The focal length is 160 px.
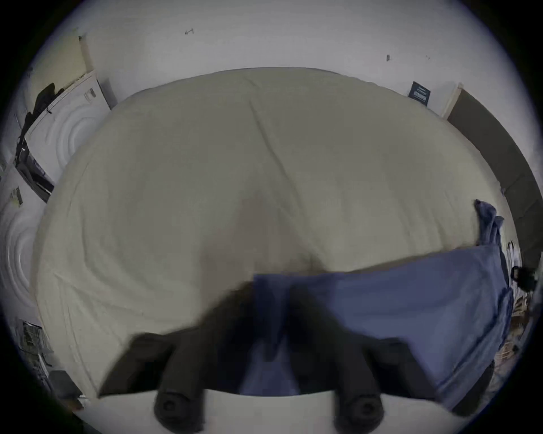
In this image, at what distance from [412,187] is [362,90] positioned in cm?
44.4

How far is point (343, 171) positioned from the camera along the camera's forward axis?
0.533 feet

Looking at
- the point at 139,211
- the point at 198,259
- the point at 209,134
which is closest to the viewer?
the point at 198,259

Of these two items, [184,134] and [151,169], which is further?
[184,134]

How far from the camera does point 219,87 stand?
0.322m

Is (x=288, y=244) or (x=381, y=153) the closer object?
(x=288, y=244)

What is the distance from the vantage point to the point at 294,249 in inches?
4.86

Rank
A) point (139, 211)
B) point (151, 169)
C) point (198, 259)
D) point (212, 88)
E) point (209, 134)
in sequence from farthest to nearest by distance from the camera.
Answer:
point (212, 88) > point (209, 134) > point (151, 169) > point (139, 211) > point (198, 259)

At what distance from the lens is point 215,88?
0.318 m

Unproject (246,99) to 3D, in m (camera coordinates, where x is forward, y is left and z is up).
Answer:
(0.255, 0.049, 0.229)

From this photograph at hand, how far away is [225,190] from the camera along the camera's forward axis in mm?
150

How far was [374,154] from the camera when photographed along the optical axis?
182 mm

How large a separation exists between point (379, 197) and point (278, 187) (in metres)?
0.110

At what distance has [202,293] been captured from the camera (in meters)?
0.107

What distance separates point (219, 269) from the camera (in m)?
0.116

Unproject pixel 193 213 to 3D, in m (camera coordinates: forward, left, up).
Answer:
(0.139, 0.073, 0.004)

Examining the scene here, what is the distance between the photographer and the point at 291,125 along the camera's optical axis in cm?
20.4

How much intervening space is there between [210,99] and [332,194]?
0.324 metres

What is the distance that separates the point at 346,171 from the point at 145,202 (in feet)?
0.757

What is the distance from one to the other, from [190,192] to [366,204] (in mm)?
179

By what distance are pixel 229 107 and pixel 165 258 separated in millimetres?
265

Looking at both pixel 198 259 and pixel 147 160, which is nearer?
pixel 198 259

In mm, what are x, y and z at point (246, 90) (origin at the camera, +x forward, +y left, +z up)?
(288, 58, 289)
